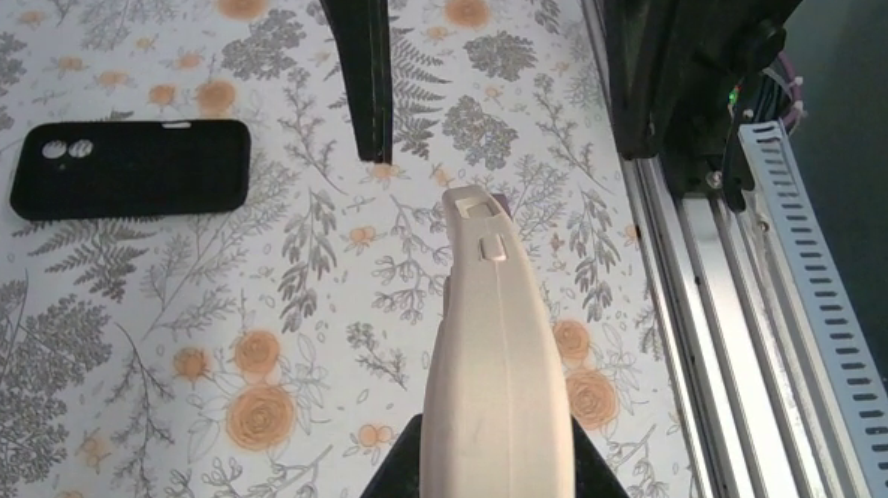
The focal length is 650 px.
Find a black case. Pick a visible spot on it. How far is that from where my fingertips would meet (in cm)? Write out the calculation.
Where the fingertips would meet: at (492, 451), depth ≈ 9.5 cm
Black case: at (162, 166), depth ≈ 45.7 cm
Forward = object depth - fingertip depth = 45.7 - 9.5 = 36.2 cm
Right of the fingertips ≈ -22.7 cm
Down from the fingertips ≈ -7.0 cm
Distance = sqrt(forward^2 + right^2 + down^2) = sqrt(36.2^2 + (-22.7)^2 + (-7.0)^2) = 43.3 cm
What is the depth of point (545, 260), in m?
0.47
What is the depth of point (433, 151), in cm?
50.4
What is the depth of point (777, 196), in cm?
52.2
